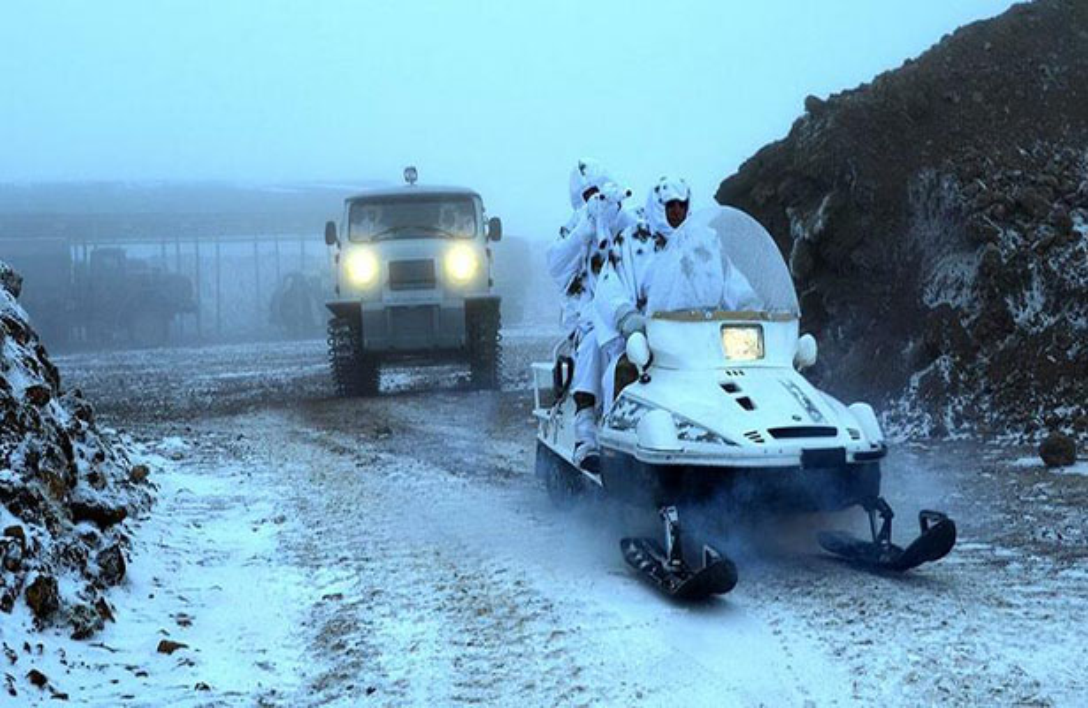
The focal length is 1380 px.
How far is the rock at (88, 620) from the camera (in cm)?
548.0
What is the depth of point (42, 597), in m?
5.375
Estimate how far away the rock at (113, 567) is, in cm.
628.3
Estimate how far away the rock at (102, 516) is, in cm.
684.0
